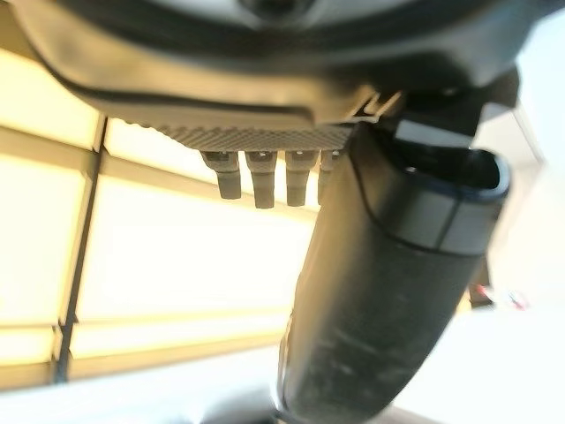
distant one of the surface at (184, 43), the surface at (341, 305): the surface at (341, 305)
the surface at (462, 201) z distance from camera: 50 millimeters
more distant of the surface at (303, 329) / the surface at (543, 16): the surface at (303, 329)
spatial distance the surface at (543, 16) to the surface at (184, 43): 59 millimeters
